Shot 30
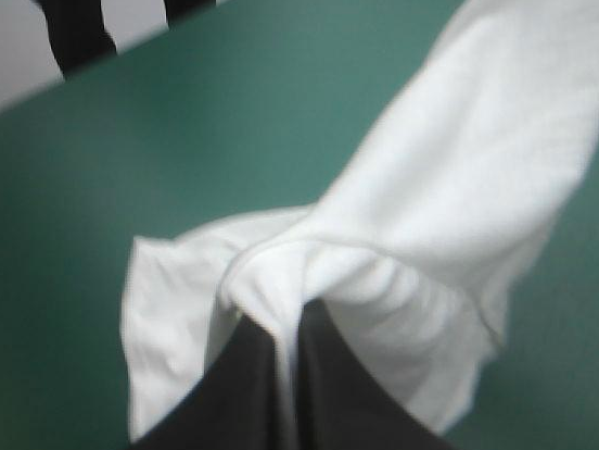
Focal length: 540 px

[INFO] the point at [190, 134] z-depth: 606 millimeters
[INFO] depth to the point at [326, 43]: 654 millimeters
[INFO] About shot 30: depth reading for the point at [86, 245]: 551 millimeters
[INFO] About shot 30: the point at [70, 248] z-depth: 551 millimeters
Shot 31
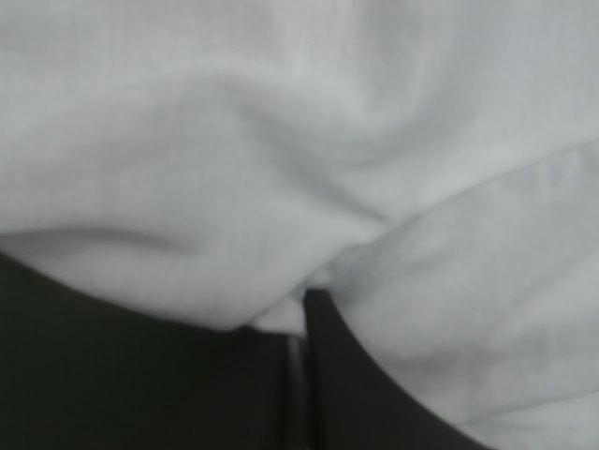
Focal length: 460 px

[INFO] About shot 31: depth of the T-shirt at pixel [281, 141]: 99 millimeters
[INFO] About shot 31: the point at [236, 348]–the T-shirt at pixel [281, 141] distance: 43 millimeters
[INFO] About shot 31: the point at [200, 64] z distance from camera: 91 millimeters
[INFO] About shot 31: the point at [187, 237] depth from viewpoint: 98 millimeters
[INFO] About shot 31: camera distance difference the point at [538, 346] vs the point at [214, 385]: 51 millimeters
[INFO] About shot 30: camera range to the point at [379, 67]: 632 millimeters
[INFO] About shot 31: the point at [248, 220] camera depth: 100 millimeters
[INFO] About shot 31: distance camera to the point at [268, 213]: 100 millimeters
